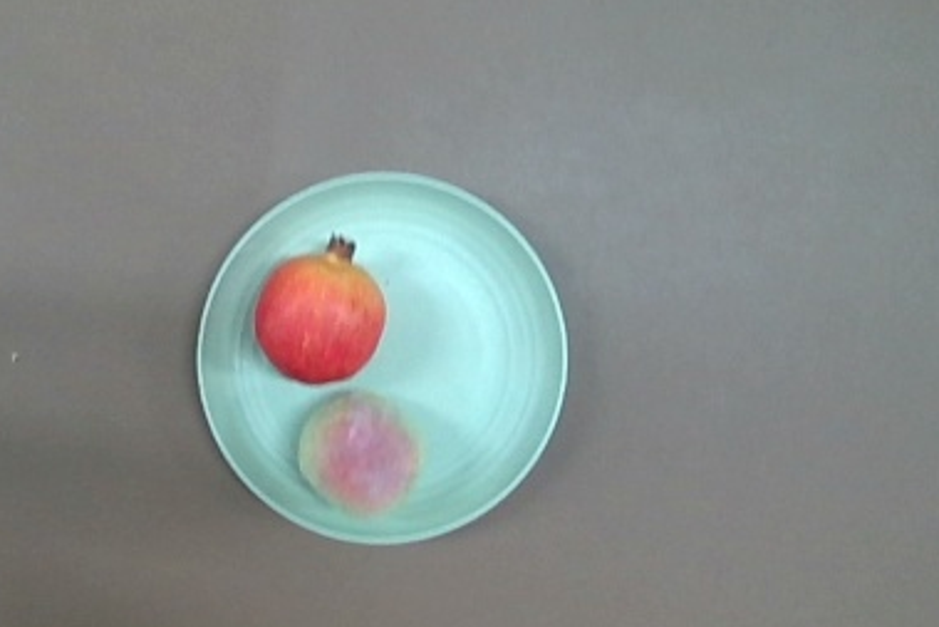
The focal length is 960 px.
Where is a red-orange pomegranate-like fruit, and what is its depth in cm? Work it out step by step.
Location: (320, 303)
Edge pixels: (285, 261), (354, 373)
Span in pixels = sqrt((354 - 285)**2 + (373 - 261)**2) = 132 px
True span ~ 7.5 cm
Distance = focal length * true span / span in pixels = 960 * 7.5 / 132 = 54.5 cm
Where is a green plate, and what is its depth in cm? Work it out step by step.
Location: (469, 358)
Edge pixels: (382, 174), (382, 543)
Span in pixels = 543 - 174 = 369 px
True span ~ 22.9 cm
Distance = focal length * true span / span in pixels = 960 * 22.9 / 369 = 59.6 cm
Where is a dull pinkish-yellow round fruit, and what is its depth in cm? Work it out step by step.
Location: (360, 452)
Edge pixels: (305, 425), (414, 479)
Span in pixels = sqrt((414 - 305)**2 + (479 - 425)**2) = 122 px
True span ~ 7.4 cm
Distance = focal length * true span / span in pixels = 960 * 7.4 / 122 = 58.2 cm
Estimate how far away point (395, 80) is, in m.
0.574
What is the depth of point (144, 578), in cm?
65.2
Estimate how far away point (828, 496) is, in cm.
60.5
